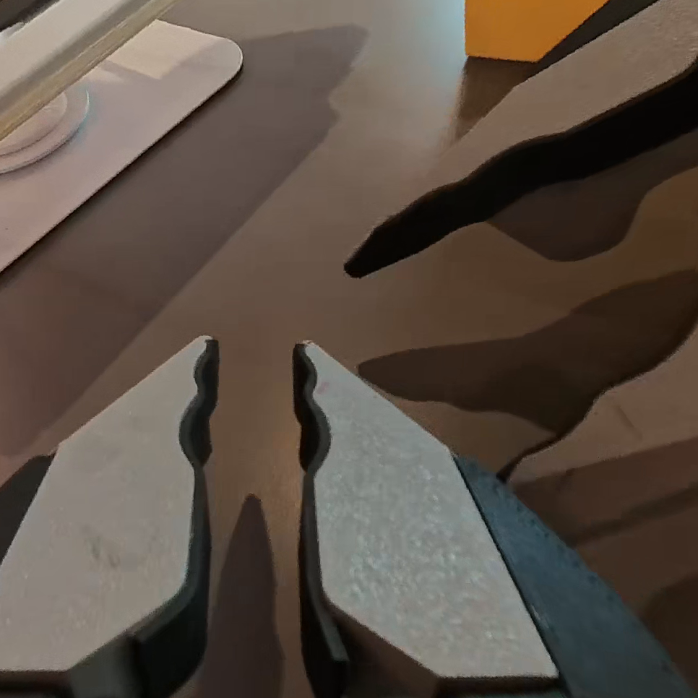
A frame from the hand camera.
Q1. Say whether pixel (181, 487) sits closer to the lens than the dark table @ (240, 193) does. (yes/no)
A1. yes

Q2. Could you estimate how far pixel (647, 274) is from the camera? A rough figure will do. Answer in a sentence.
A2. Pixel (647, 274) appears at a camera distance of 9 inches.

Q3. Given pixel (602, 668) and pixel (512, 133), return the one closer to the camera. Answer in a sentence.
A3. Looking at pixel (602, 668) and pixel (512, 133), the camera sits closer to pixel (602, 668).

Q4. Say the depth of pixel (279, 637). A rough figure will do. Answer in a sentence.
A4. From where the picture was taken, pixel (279, 637) is about 6 inches away.

